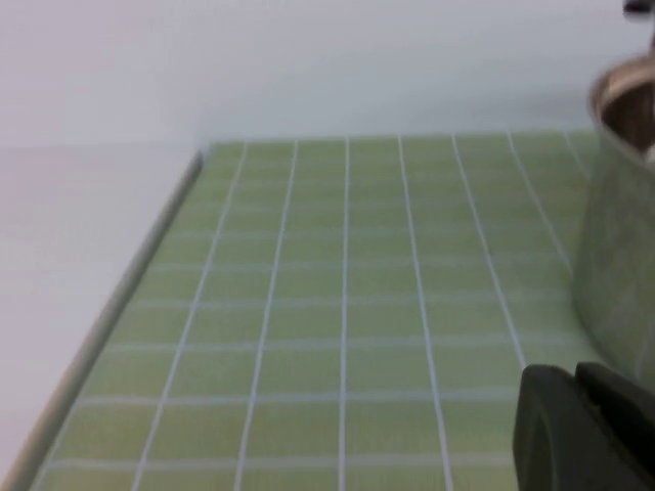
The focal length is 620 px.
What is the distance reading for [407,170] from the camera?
0.55 meters

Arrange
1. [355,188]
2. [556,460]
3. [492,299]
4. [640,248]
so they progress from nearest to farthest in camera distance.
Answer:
[556,460] → [640,248] → [492,299] → [355,188]

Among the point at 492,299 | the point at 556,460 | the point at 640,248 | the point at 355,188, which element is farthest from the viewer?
the point at 355,188

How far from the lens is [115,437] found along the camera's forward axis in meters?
0.33

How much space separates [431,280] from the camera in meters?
0.41

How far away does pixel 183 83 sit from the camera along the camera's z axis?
0.59m

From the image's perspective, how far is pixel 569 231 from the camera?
0.45 meters

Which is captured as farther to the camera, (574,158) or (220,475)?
(574,158)

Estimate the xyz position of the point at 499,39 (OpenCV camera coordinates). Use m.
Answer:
(0.152, -0.185, 0.537)

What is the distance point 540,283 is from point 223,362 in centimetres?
20.9

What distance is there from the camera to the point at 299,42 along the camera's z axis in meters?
0.56

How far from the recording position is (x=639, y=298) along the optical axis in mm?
301

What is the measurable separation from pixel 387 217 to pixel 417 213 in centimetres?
2.4

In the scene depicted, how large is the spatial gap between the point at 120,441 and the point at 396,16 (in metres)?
0.40

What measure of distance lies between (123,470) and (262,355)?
0.323 feet

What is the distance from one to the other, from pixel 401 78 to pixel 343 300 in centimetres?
25.7

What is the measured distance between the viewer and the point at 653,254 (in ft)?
0.93

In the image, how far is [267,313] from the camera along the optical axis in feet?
1.32

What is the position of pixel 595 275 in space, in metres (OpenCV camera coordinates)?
(0.146, 0.012, 0.335)

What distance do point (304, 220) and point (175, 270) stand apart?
10.9 centimetres

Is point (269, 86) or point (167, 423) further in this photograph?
point (269, 86)

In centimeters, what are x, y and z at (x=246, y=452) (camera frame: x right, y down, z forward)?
(-3.9, 10.0, 31.2)

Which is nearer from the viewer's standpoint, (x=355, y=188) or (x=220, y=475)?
(x=220, y=475)
